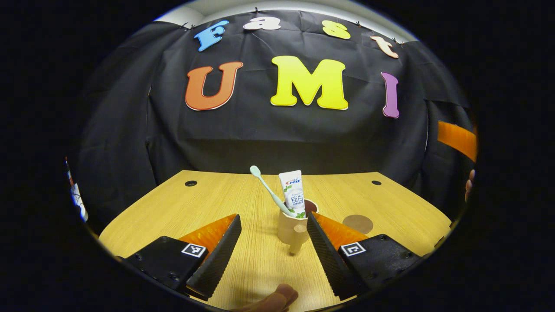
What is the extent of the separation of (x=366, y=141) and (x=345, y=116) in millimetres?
174

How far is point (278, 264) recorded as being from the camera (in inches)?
7.05

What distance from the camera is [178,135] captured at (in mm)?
529

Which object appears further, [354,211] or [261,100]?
[261,100]

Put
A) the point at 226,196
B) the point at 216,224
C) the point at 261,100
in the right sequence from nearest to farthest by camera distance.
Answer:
the point at 216,224 < the point at 226,196 < the point at 261,100

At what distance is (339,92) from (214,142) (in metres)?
0.600

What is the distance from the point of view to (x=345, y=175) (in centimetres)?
60.9

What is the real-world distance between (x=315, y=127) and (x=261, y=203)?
39.2cm

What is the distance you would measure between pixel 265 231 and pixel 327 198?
241mm

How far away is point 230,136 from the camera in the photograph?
1.798 feet

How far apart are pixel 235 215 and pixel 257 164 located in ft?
1.514

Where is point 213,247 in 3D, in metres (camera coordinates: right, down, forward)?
(-0.045, 0.072, 0.074)

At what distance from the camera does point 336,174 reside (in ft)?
2.024

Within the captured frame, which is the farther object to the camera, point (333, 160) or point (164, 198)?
point (333, 160)

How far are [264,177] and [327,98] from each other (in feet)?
1.550

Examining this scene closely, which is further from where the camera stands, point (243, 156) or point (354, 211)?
point (243, 156)

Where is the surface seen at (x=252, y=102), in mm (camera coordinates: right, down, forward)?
(-94, -263, 522)

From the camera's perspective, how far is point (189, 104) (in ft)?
1.640

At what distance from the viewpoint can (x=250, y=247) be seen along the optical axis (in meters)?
0.219

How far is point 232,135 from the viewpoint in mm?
548

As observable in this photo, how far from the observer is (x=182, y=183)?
459 mm

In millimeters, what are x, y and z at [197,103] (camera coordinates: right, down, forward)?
(-346, -282, 504)

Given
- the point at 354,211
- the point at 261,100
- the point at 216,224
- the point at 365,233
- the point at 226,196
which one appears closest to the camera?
the point at 216,224
